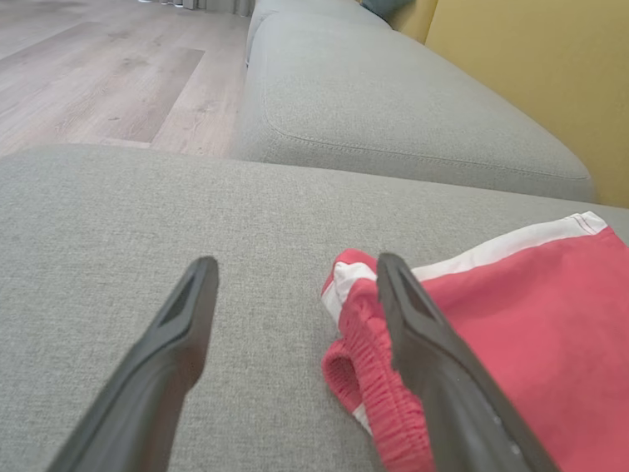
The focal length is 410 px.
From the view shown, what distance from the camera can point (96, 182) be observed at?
308 millimetres

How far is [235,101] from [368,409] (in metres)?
1.586

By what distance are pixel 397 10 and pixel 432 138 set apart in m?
1.398

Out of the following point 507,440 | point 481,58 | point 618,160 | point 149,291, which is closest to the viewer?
point 507,440

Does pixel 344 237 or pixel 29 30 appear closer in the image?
pixel 344 237

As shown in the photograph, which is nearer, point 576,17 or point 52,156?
point 52,156

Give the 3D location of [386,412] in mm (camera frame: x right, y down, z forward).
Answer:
(26, 65, 151)

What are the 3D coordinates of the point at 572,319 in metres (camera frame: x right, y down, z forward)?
(0.141, 0.046, 0.226)

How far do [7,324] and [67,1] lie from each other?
3.350 meters

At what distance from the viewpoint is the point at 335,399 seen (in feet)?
0.608

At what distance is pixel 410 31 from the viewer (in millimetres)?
1606

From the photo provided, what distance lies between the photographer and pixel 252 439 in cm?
16.4

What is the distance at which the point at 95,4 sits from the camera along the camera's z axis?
2.686 metres

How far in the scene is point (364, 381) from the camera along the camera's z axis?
16.0 cm

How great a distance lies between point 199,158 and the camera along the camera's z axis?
14.93 inches

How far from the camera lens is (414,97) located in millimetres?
682

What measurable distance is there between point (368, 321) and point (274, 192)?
0.195 metres

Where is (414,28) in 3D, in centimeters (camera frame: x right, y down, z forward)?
(38.8, -80.5, 157.8)

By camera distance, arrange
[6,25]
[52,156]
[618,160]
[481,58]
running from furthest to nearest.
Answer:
[6,25], [481,58], [618,160], [52,156]

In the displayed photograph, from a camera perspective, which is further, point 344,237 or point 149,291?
point 344,237

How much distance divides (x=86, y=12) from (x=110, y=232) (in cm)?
294.3

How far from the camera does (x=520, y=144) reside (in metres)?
0.638

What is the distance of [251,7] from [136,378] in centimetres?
375.9
